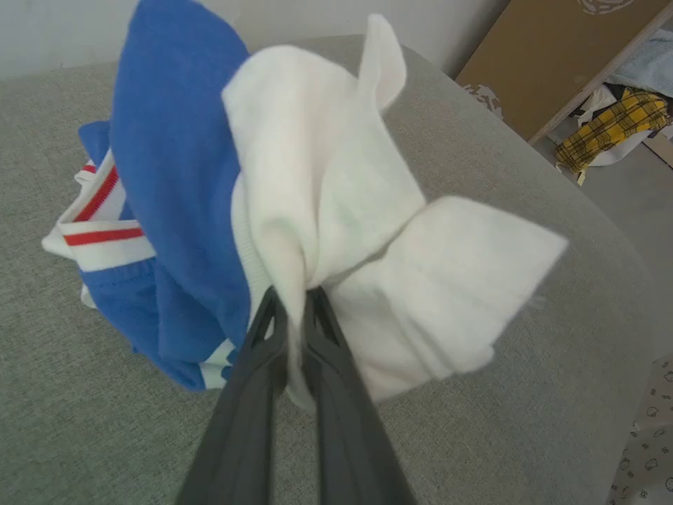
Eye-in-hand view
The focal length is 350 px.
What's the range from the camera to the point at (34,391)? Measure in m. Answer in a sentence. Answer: In this image, the depth of the point at (34,391) is roughly 0.126 m.
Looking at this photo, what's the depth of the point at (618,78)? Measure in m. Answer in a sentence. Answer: From the lens, the point at (618,78) is about 1.025 m away.
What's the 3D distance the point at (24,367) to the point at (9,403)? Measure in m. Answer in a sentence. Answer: The point at (24,367) and the point at (9,403) are 0.014 m apart.
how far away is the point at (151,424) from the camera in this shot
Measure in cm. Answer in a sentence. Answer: Looking through the camera, the point at (151,424) is about 13.7 cm away.
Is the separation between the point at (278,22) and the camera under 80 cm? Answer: yes
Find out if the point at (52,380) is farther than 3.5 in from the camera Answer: yes
